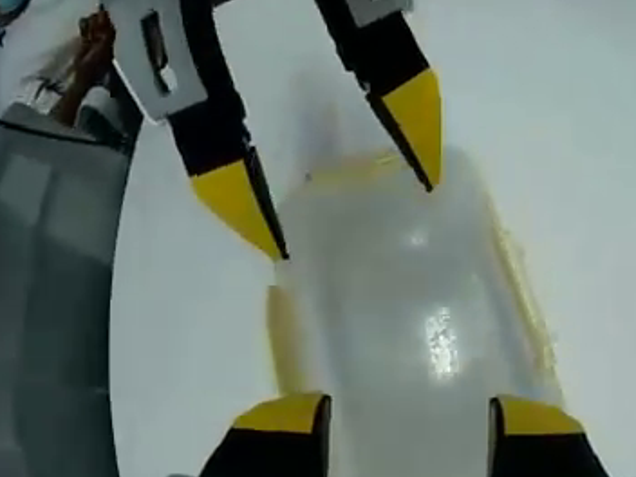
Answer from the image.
pixel 277,102 camera depth (centimeters) = 34.5
lens-to-container at 409,347 distance (centimeters) = 21.8
pixel 627,445 depth value (centimeters) = 14.2
viewer distance to pixel 604,353 (centimeters) = 17.0
dist the container at 409,347 to pixel 342,409 (centimeters) = 5.7
pixel 627,445 to pixel 158,277 dist (centimeters) = 36.6
camera depth of pixel 114,421 (centimeters) = 27.2
